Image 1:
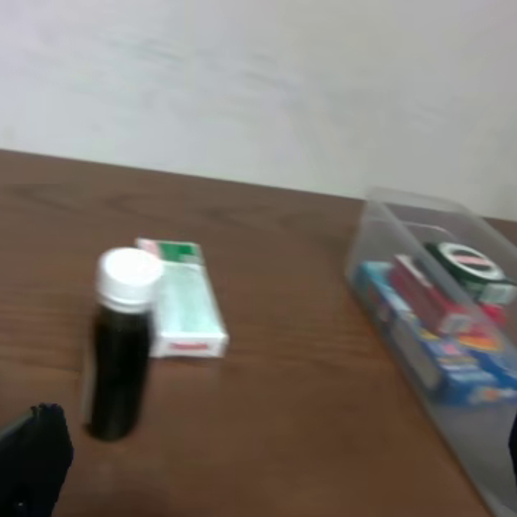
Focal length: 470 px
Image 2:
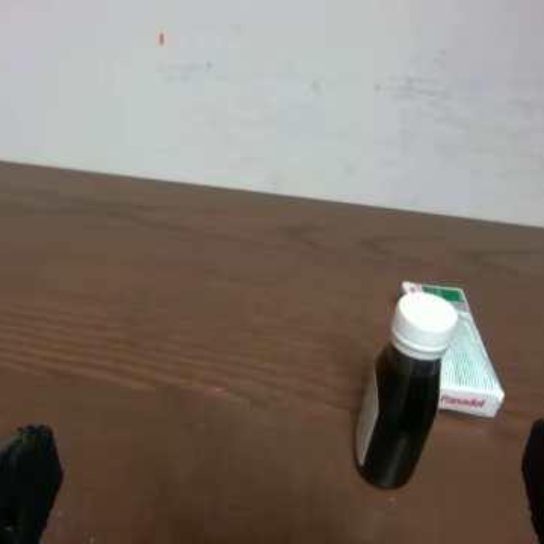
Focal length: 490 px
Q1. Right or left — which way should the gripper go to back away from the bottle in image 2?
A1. Left.

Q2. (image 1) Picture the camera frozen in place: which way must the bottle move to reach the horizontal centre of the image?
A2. Right.

